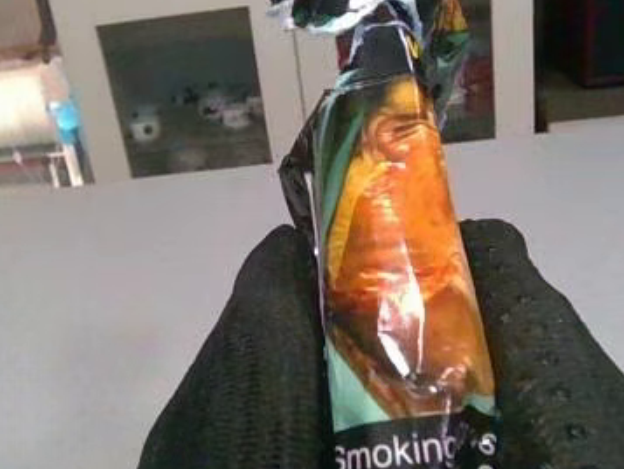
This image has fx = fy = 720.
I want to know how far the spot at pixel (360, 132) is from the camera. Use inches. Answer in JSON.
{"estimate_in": 3.0}
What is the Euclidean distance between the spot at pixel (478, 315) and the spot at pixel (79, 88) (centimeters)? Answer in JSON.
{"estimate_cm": 101.7}
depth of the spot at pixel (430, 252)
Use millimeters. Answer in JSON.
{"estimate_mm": 71}
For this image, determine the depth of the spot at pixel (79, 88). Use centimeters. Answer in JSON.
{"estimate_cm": 100.1}
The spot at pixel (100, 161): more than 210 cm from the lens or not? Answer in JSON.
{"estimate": false}
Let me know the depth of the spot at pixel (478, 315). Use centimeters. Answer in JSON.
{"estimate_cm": 6.9}
